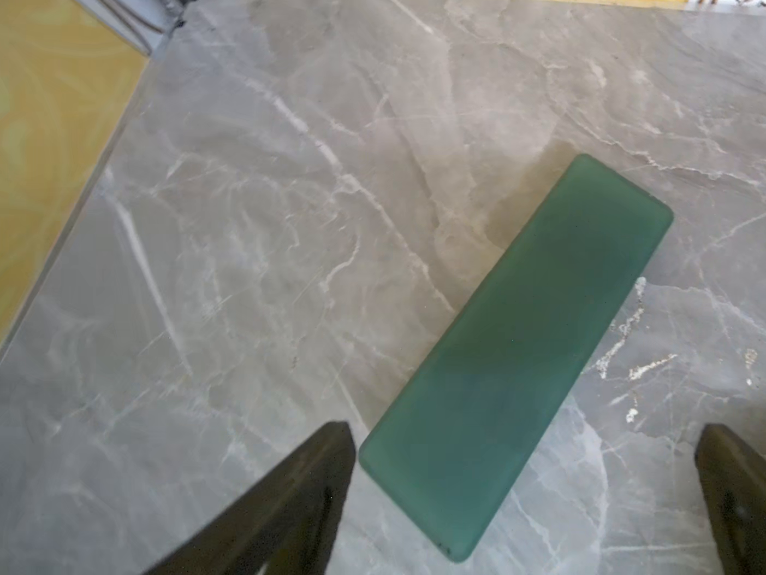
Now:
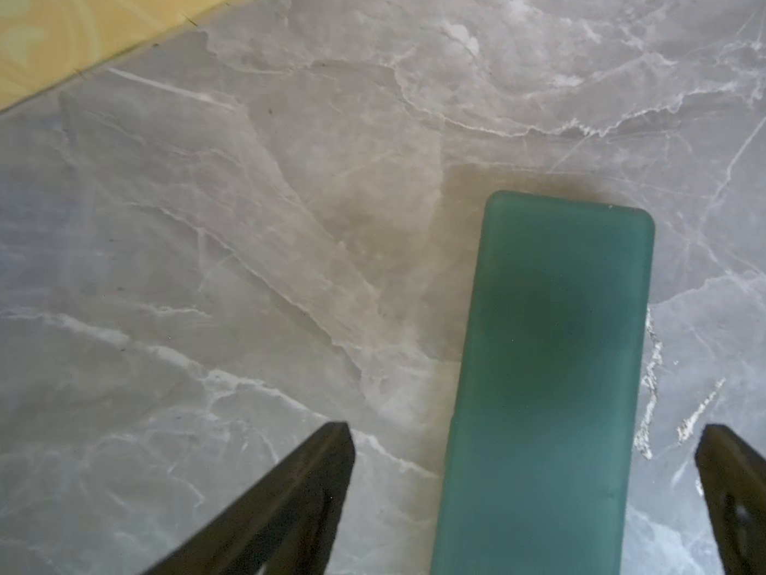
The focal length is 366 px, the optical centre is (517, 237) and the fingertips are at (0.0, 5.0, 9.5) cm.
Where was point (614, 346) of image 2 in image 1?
[608, 285]
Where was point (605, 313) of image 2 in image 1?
[613, 261]
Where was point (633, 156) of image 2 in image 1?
[674, 190]
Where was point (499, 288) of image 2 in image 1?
[555, 211]
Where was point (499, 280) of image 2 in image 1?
[557, 207]
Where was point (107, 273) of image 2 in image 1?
[317, 89]
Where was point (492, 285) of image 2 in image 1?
[556, 203]
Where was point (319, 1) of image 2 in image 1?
[522, 15]
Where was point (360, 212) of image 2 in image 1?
[487, 134]
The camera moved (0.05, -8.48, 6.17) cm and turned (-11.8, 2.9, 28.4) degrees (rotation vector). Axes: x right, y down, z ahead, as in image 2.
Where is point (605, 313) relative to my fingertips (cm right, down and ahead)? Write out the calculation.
In image 1: (613, 261)
Lens distortion: small
Corrected for the turn = (613, 261) rotated by (11.8, -2.9, -28.4) degrees = (577, 144)
Disparity in y = 144 − 313 = -169 px
Pixels from centre = 144 − 237 = -93 px
Depth = (focal length × move down − pixels from centre × move ahead) / disparity = (366 × (-8.48) − (-93) × 6.17) / (-169) = (-3103.68 − (-573.81)) / (-169) = -2529.87 / (-169) = 15.0 cm
Right of the camera ≈ 3.6 cm
Down from the camera ≈ 2.9 cm
From the fingertips = (right, down, depth) − fingertips = (3.6, 2.9, 15.0) − (0.0, 5.0, 9.5) = (3.6, -2.1, 5.5) cm
Between the fingers? no
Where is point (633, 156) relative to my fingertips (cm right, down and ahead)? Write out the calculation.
In image 1: (674, 190)
Lens distortion: small
Corrected for the turn = (674, 190) rotated by (11.8, -2.9, -28.4) degrees = (601, 45)
Disparity in y = 45 − 156 = -111 px
Pixels from centre = 45 − 237 = -192 px
Depth = (focal length × move down − pixels from centre × move ahead) / disparity = (366 × (-8.48) − (-192) × 6.17) / (-111) = (-3103.68 − (-1184.64)) / (-111) = -1919.04 / (-111) = 17.3 cm
Right of the camera ≈ 5.5 cm
Down from the camera ≈ -3.6 cm
From the fingertips = (right, down, depth) − fingertips = (5.5, -3.6, 17.3) − (0.0, 5.0, 9.5) = (5.5, -8.6, 7.8) cm
Between the fingers? no
